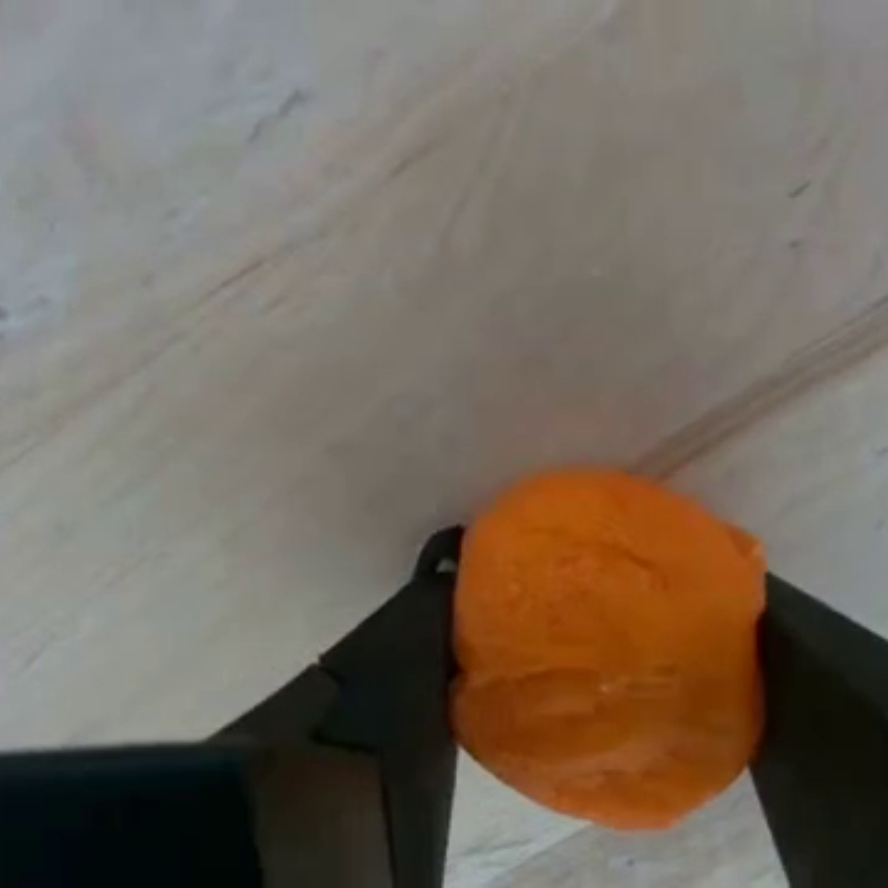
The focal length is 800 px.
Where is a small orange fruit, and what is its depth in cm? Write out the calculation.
Position in the image: (605, 694)
Edge pixels: (604, 824), (611, 472)
Size in the image = √((611 - 604)² + (824 - 472)²) = 352 px
Real size ≈ 4.1 cm
Depth = focal length · real size / size in the image = 800 · 4.1 / 352 = 9.3 cm
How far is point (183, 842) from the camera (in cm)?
3.6
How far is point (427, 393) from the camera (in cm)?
10.3
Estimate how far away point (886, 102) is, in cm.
9.5
